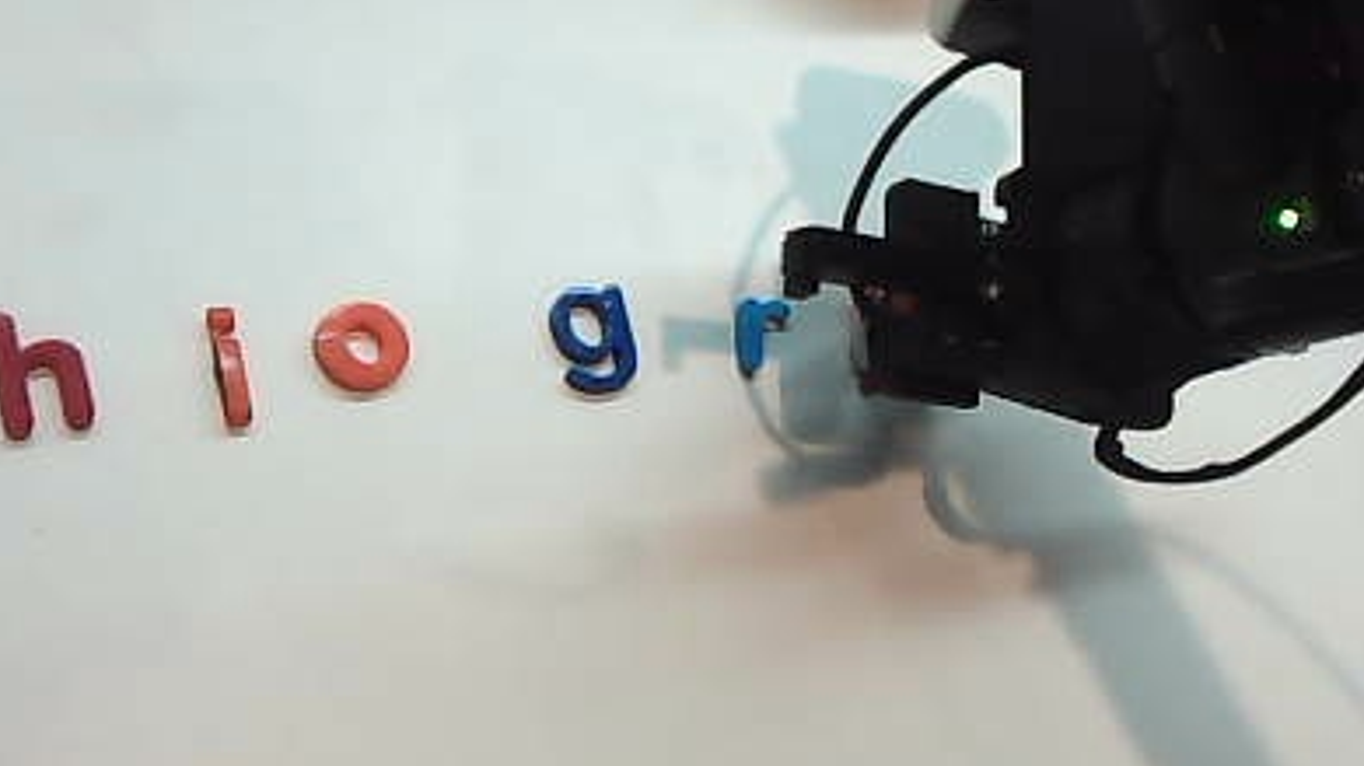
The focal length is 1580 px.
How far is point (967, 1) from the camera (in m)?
0.421
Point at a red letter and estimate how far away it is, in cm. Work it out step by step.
Location: (354, 320)
Opposite edges: (328, 314), (393, 379)
Apparent size = √((393 − 328)² + (379 − 314)²) = 92 px
Real size ≈ 2.4 cm
Distance = focal length × real size / apparent size = 1580 × 2.4 / 92 = 41.2 cm
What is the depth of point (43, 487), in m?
0.389
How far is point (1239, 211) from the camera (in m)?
0.332
